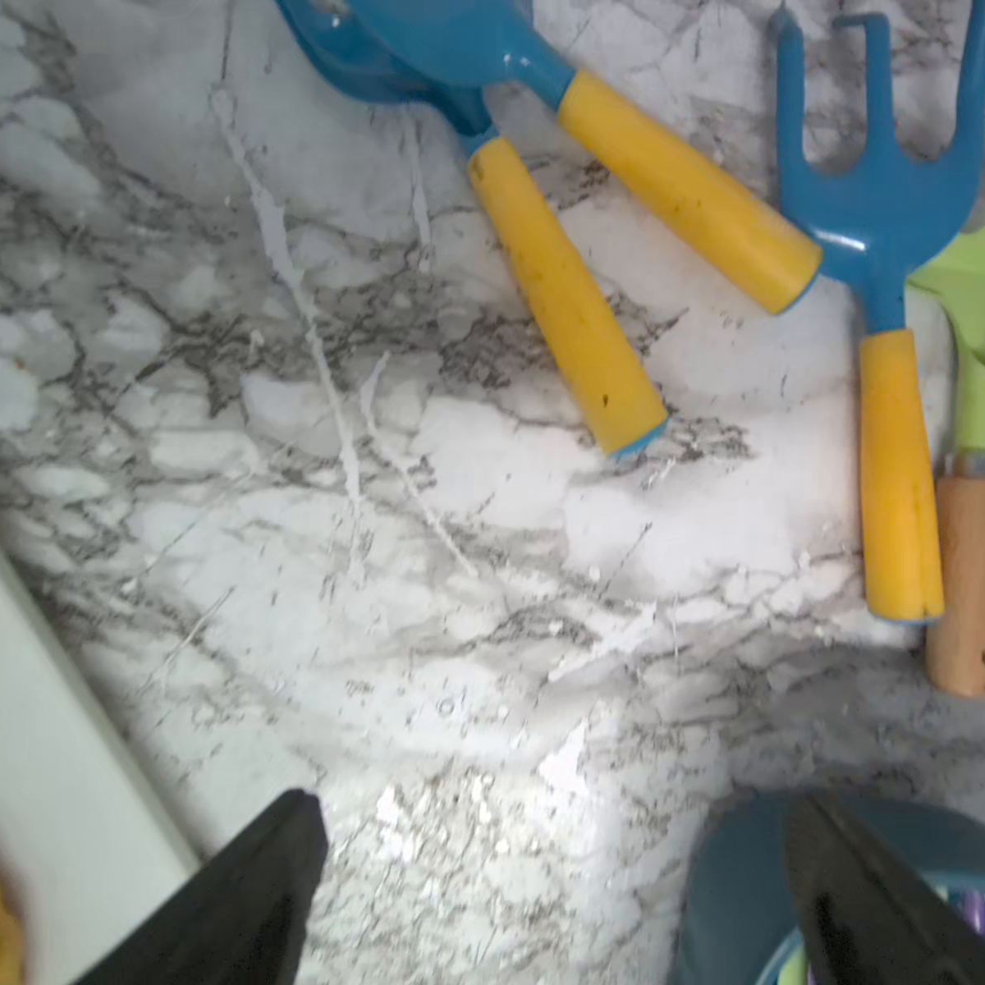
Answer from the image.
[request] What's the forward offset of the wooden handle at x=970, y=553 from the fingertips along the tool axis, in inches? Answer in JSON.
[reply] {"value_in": 4.4}
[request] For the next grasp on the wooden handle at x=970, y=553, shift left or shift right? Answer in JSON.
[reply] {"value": "right"}
